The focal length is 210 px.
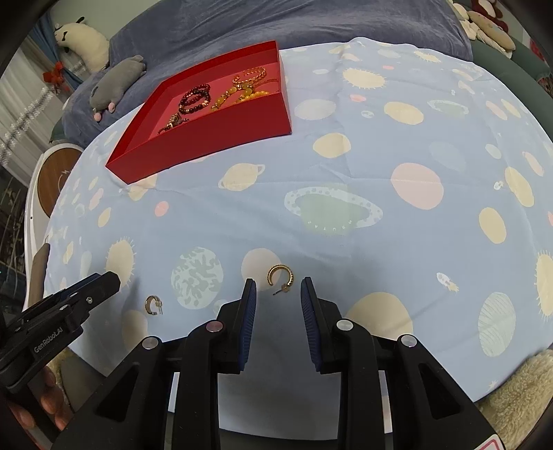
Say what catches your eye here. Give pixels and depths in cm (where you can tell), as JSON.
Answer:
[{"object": "gold hoop earring", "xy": [281, 278]}, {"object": "planet-print blue cloth", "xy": [345, 180], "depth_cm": 16.1}]

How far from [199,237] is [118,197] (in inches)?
7.36

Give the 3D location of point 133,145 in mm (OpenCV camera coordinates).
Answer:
(-221, -134, 255)

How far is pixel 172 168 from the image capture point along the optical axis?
8.97 inches

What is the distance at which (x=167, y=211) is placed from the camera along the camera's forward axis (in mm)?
198

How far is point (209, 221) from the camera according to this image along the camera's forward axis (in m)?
0.177

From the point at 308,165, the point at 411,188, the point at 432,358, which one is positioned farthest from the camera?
the point at 308,165

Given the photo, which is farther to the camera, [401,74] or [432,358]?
[401,74]

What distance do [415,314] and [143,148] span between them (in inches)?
11.49

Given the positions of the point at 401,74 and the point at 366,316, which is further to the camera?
the point at 401,74

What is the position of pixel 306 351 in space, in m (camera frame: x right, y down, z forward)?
(0.018, 0.074, 0.118)

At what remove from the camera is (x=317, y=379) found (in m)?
0.108

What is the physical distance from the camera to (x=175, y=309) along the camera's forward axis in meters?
0.151

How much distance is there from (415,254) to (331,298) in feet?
0.214

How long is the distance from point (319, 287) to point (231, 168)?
0.452ft

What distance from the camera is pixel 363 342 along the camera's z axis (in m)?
0.067

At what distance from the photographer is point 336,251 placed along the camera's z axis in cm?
14.0

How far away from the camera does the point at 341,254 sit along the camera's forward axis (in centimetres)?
13.9
